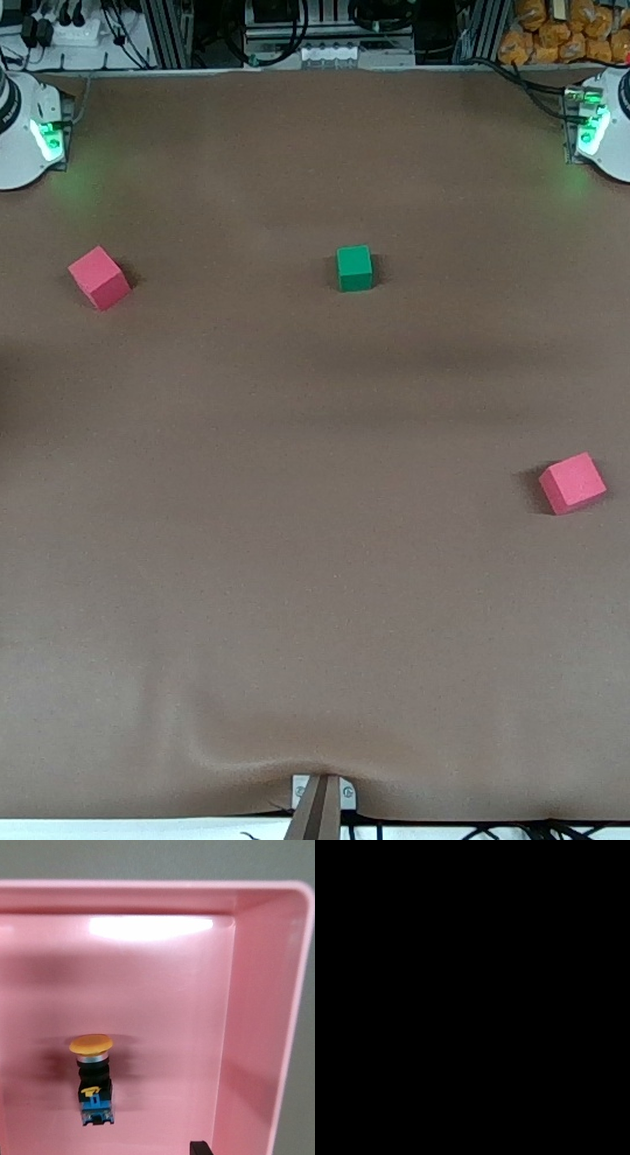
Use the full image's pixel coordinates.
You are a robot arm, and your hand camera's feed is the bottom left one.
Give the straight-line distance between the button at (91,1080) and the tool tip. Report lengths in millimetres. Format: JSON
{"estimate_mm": 124}
